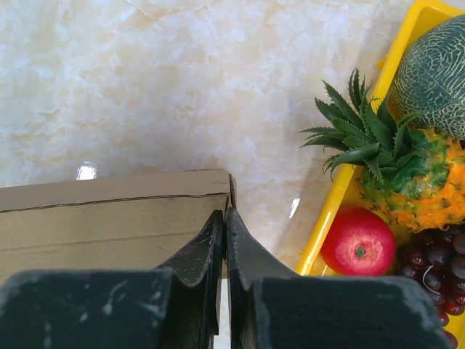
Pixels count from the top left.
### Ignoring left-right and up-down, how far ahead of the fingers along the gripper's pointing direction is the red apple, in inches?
1.8

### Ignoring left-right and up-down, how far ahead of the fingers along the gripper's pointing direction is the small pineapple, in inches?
3.0

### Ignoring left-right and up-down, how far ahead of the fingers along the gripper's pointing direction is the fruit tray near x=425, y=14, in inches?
9.7

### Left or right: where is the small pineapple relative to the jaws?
right

